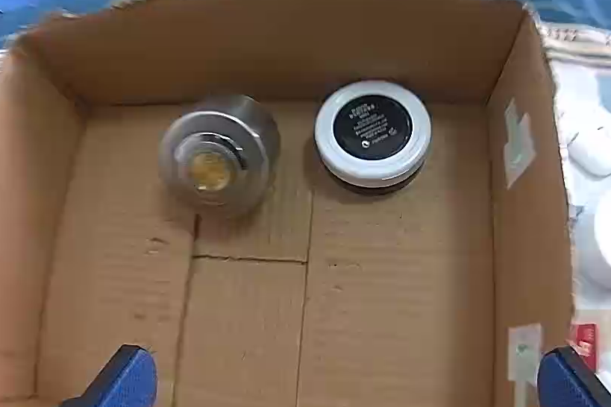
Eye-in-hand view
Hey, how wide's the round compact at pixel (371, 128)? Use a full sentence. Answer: The round compact at pixel (371, 128) is roughly 6.8 cm across.
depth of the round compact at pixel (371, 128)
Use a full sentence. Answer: The round compact at pixel (371, 128) has a depth from the camera of 26.9 cm.
